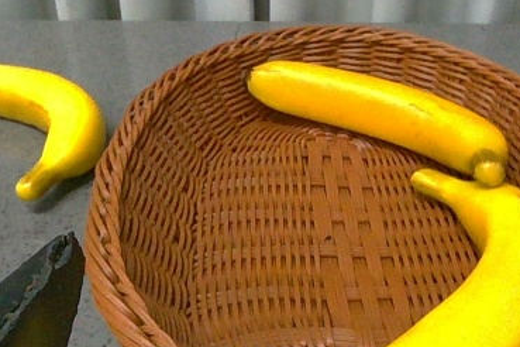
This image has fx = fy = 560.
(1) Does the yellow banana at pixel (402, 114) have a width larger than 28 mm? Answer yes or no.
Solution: yes
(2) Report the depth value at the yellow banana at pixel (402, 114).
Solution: The yellow banana at pixel (402, 114) sits about 370 mm away.
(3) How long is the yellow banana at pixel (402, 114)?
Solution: Looks like 180 mm.
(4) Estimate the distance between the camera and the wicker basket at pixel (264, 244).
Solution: The depth is 314 mm.
